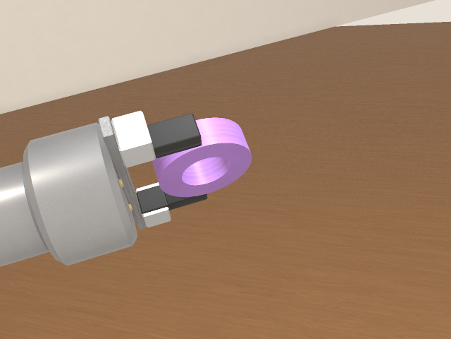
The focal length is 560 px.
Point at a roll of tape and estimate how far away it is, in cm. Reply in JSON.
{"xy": [207, 170], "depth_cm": 37.3}
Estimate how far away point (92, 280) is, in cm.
190.8
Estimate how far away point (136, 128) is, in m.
0.309
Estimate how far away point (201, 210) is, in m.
2.216
